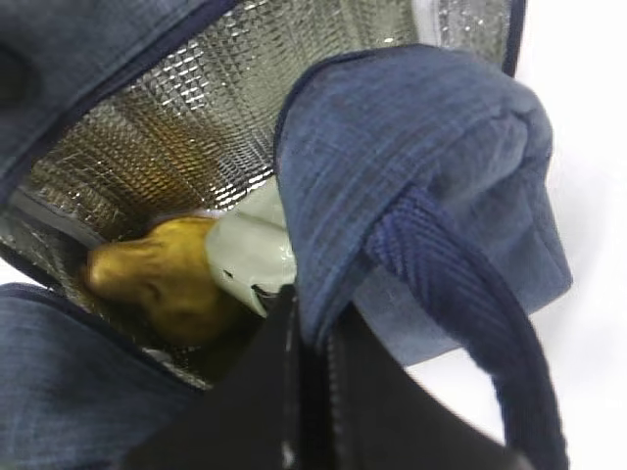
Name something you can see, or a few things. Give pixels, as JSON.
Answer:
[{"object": "pear", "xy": [161, 279]}, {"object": "blue cloth", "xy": [410, 175]}]

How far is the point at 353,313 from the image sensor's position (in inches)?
3.94

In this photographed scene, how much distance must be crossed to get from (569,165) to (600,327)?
9.8cm

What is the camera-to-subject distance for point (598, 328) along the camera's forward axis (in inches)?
10.46

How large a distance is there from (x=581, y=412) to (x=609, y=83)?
20.2 cm

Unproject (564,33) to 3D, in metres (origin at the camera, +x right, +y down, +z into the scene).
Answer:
(0.169, -0.124, 0.329)

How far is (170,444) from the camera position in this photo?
0.060 m

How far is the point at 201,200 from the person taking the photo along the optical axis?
30.0 cm

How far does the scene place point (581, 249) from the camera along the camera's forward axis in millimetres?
281

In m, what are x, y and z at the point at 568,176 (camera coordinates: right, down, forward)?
(0.155, -0.025, 0.296)

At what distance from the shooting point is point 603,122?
11.91 inches

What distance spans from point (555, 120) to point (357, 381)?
290 millimetres

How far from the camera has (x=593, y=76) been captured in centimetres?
31.4

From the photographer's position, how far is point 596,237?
11.06 inches

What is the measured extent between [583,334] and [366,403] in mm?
244

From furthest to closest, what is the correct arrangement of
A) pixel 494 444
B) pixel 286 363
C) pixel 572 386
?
1. pixel 572 386
2. pixel 286 363
3. pixel 494 444

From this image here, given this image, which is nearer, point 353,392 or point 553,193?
point 353,392

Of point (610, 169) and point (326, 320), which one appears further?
point (610, 169)
